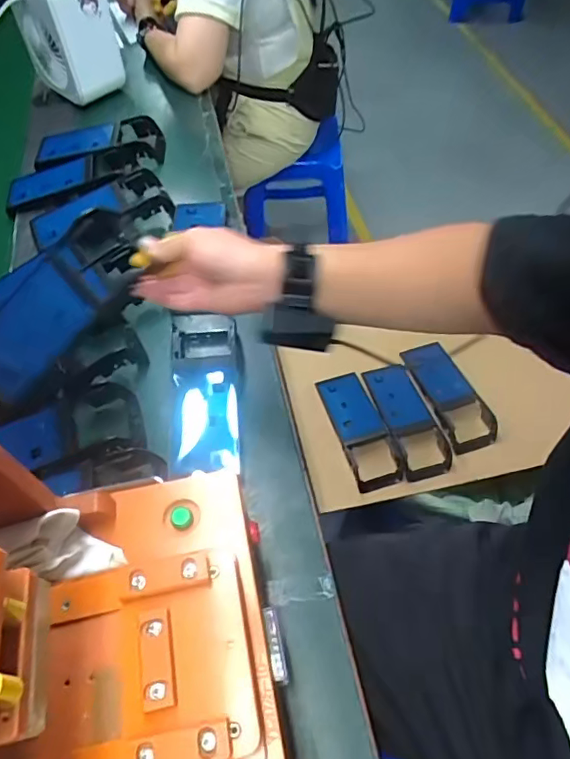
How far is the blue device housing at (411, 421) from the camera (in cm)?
85.8
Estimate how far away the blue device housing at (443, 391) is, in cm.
88.0
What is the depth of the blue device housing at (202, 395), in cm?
59.1
